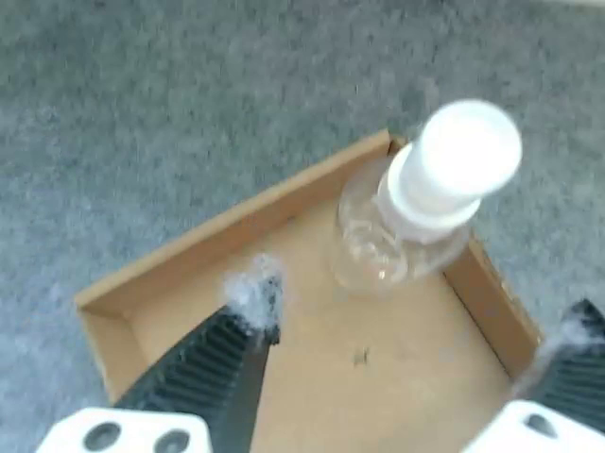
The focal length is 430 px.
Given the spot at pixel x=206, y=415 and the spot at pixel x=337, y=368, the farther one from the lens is the spot at pixel x=337, y=368.
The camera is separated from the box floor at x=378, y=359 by 0.198 metres.
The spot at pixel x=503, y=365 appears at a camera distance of 0.194 metres.
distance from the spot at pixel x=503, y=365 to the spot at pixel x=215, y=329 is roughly 0.150 metres
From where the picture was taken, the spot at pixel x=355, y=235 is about 0.130 metres away.
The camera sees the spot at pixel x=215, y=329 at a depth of 0.101 metres.
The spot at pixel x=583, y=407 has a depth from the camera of 0.078 metres.
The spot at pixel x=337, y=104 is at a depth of 0.230 metres.
